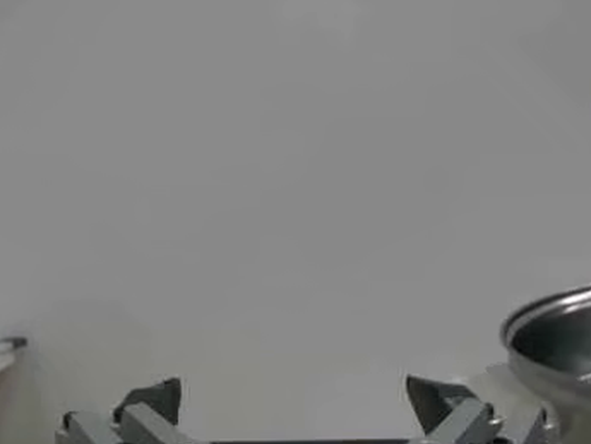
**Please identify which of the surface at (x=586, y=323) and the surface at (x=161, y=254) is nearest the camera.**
the surface at (x=586, y=323)

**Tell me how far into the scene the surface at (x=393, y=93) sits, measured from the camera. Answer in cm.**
66.7 cm

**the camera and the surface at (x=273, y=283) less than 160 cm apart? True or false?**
true

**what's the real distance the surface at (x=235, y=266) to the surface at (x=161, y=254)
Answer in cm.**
9.1 cm

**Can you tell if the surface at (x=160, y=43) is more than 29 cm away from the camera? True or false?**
true

